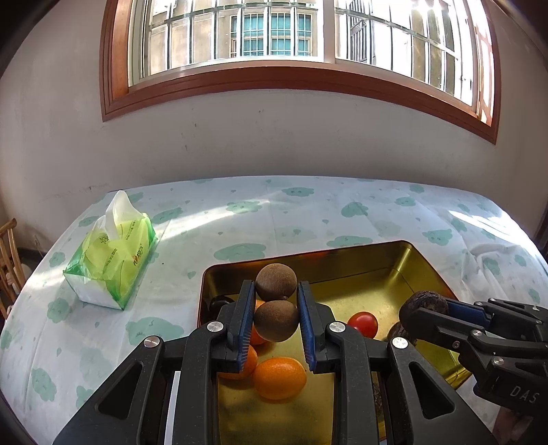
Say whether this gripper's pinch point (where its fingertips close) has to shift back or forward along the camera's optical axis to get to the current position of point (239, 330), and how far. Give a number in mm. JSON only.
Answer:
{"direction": "back", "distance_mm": 54}

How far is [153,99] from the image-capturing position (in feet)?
1.505

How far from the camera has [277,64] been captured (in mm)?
469

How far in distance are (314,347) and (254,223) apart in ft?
0.902

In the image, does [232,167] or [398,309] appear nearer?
[398,309]

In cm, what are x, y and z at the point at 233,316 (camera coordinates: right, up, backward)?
(-1.8, -3.7, -8.6)

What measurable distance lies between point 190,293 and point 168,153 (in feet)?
1.734

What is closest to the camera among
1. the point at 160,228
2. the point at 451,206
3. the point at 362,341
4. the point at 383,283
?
the point at 362,341

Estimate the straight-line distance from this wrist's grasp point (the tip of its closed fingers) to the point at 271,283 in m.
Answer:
0.017

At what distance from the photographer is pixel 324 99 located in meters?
0.482

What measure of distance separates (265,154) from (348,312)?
1.634 feet

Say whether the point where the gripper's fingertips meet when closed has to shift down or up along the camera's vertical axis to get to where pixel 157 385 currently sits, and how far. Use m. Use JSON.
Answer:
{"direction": "down", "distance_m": 0.017}

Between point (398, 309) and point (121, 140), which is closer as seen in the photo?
point (398, 309)

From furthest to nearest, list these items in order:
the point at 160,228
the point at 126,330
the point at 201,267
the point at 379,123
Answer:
the point at 379,123 → the point at 160,228 → the point at 201,267 → the point at 126,330

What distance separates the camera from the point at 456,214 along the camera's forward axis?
0.370m

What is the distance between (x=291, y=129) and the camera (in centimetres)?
53.5

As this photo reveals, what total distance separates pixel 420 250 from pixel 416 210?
150mm

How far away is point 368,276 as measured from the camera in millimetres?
239

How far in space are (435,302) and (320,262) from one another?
126 millimetres

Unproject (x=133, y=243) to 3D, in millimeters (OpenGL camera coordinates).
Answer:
(-181, -15, -225)

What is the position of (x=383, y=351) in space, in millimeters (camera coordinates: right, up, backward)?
(43, -47, -65)

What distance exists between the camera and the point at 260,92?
47.7cm

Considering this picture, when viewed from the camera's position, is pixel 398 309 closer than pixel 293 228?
Yes

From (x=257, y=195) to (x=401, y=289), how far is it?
30.9 centimetres

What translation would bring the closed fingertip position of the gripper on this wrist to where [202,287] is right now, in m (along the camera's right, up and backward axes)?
(-0.063, -0.013, -0.041)

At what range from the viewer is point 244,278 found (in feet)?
0.669

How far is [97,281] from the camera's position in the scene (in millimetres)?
164
